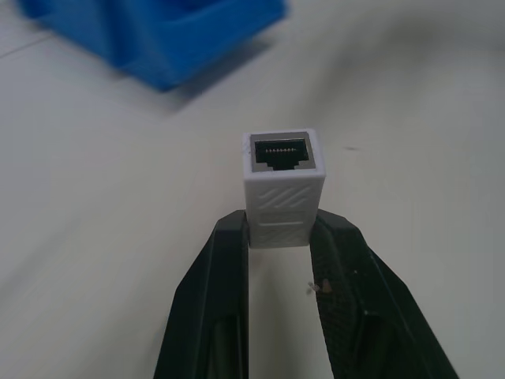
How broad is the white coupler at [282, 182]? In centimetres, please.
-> 2.0 centimetres
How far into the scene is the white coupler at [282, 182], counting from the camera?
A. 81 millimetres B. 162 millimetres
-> A. 81 millimetres
